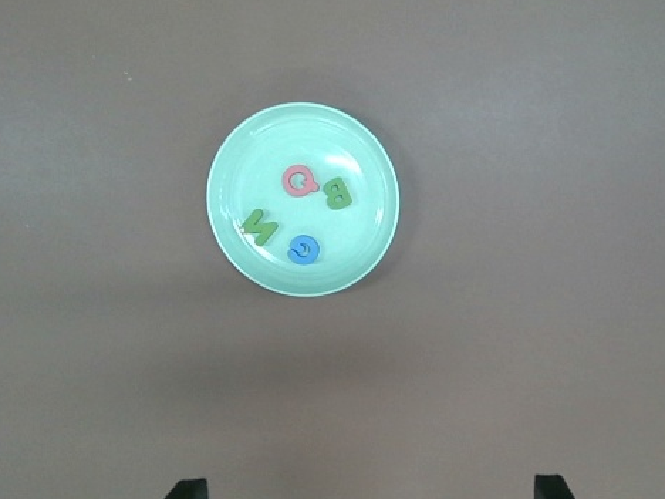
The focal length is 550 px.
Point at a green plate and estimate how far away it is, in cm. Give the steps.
Pixel: (301, 191)
Edges: (303, 103), (303, 296)
Apparent size = 296 - 103 = 193 px
Actual size ≈ 19.8 cm
Depth = focal length · actual size / apparent size = 550 · 19.8 / 193 = 56.4 cm
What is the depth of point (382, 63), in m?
0.566
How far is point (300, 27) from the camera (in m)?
0.559
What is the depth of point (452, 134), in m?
0.579
